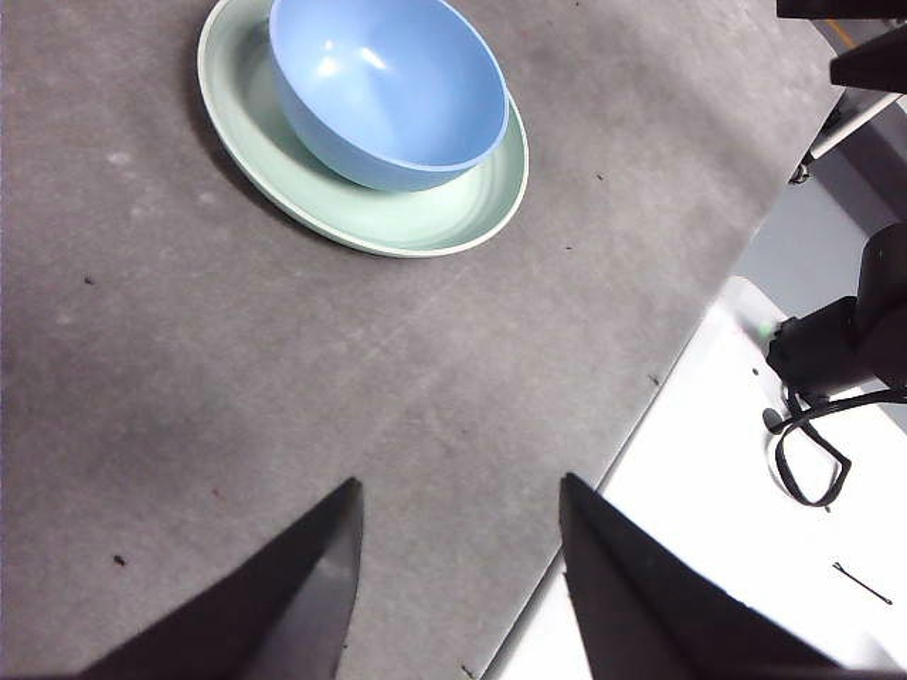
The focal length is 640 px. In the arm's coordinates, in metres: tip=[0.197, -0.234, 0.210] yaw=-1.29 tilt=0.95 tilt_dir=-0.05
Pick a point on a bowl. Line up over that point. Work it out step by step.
Bowl: pixel (386, 88)
Where the gripper would land: (287, 615)
Gap right in the picture ≈ 0.018 m
Gap up in the picture ≈ 0.309 m
Picture right, in the arm's axes = (cos(yaw), sin(yaw)) = (cos(-1.29), sin(-1.29)) = (0.277, -0.961)
Picture up, in the arm's axes = (-sin(yaw), cos(yaw)) = (0.961, 0.277)
Move = gap right × picture right + gap up × picture up = 0.018 × (0.277, -0.961) + 0.309 × (0.961, 0.277) = (0.302, 0.068) m
Goal = tip + move = (0.197, -0.234) + (0.302, 0.068) = (0.499, -0.166) m
Distance to move = √(0.302² + 0.068²) = 0.310 m
Lined up before the move (within 0.02 m)? 0.310 ≥ 0.02, so no
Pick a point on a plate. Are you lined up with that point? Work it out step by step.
Plate: pixel (424, 221)
Where the gripper would land: (287, 615)
Gap right in the picture ≈ 0.050 m
Gap up in the picture ≈ 0.219 m
Picture right, in the arm's axes = (cos(yaw), sin(yaw)) = (cos(-1.29), sin(-1.29)) = (0.277, -0.961)
Picture up, in the arm's axes = (-sin(yaw), cos(yaw)) = (0.961, 0.277)
Move = gap right × picture right + gap up × picture up = 0.050 × (0.277, -0.961) + 0.219 × (0.961, 0.277) = (0.224, 0.013) m
Goal = tip + move = (0.197, -0.234) + (0.224, 0.013) = (0.421, -0.221) m
Distance to move = √(0.224² + 0.013²) = 0.224 m
Lined up (within 0.02 m)? 0.224 ≥ 0.02, so no
